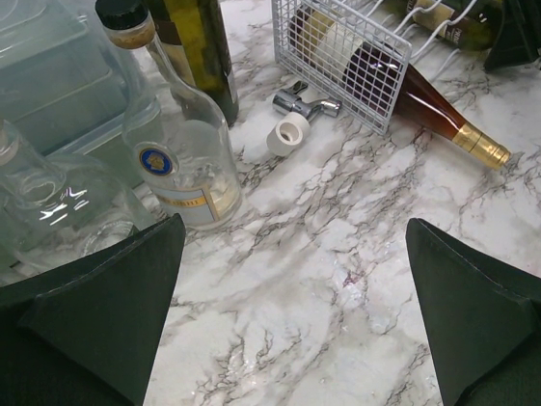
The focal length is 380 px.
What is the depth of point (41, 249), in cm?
27.5
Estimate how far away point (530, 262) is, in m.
0.415
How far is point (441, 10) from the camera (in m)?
0.538
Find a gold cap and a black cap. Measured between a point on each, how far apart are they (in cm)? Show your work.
Gold cap: at (470, 138), depth: about 44.3 cm
Black cap: at (121, 8), depth: about 22.2 cm
Offset across the image: about 30.5 cm
Depth offset = 44.3 - 22.2 = 22.1 cm
Straight-line distance = sqrt(offset across the image^2 + depth offset^2) = sqrt(30.5^2 + 22.1^2) = 37.7 cm
